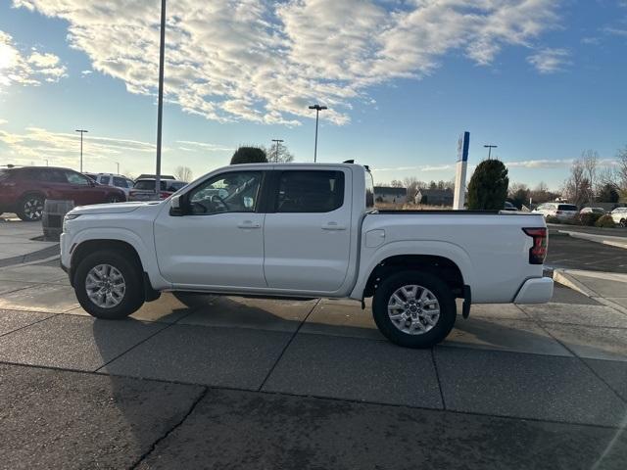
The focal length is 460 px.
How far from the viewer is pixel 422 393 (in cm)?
393

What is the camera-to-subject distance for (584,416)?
360 cm

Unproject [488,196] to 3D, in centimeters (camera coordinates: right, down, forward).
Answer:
(576, -127, 1519)

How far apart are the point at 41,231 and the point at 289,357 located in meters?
11.5

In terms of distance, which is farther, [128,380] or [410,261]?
[410,261]

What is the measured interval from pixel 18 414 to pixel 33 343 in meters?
1.59

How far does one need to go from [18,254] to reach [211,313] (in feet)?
19.6

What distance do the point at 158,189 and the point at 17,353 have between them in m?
9.51

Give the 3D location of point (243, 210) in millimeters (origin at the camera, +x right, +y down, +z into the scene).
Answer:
(-823, -293, 5418)

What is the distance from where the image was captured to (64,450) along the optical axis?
9.71 feet

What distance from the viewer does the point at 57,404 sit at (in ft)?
11.6

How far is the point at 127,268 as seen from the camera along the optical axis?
559 centimetres

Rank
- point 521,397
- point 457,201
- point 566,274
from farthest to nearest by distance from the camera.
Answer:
point 457,201 > point 566,274 > point 521,397

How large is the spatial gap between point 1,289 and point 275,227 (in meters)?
4.80

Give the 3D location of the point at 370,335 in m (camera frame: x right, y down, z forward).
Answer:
(0.67, 1.18, 5.41)

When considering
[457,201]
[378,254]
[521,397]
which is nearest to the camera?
[521,397]

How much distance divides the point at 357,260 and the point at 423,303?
0.84 metres

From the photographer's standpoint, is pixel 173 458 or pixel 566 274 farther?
pixel 566 274

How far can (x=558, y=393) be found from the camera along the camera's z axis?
4.00 m

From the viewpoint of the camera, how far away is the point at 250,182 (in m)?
5.47

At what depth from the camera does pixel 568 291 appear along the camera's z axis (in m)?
8.22

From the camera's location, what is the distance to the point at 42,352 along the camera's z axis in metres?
4.53
